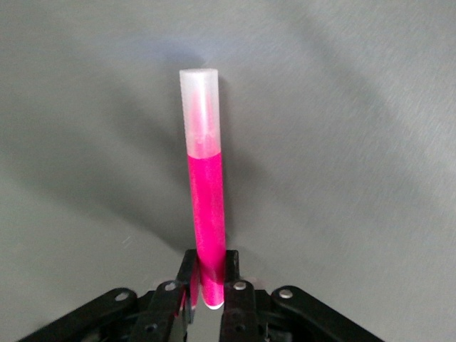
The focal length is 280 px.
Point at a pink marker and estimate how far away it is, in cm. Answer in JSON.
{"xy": [205, 214], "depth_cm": 13.0}
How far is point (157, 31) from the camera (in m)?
0.123
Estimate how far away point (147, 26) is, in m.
0.122
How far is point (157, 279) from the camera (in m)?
0.195
